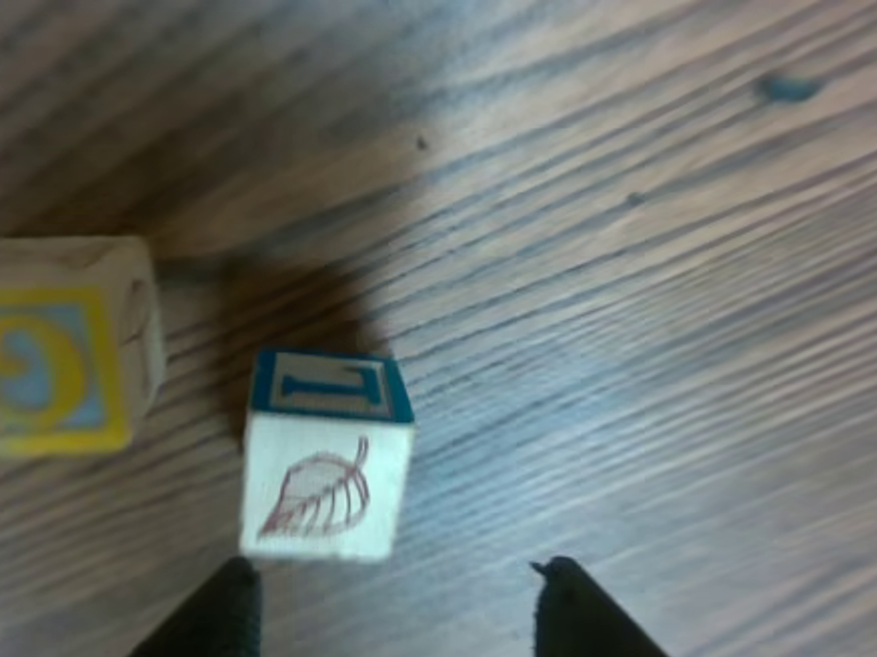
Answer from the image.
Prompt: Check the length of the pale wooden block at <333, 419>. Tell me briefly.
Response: Around 39 millimeters long.

